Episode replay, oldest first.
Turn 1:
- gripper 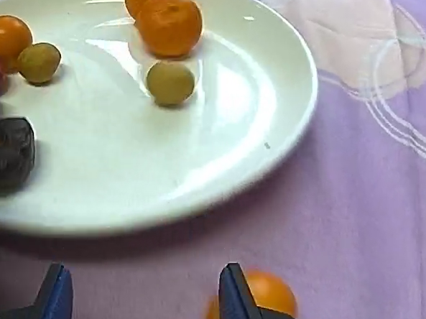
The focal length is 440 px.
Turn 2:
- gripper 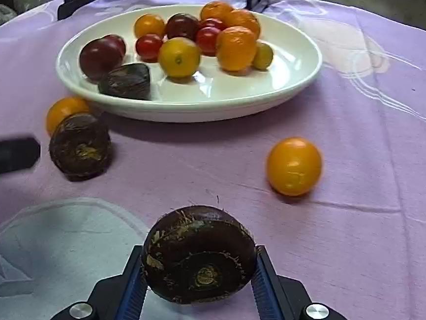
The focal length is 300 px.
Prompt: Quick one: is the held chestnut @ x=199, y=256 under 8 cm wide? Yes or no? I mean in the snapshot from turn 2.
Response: yes

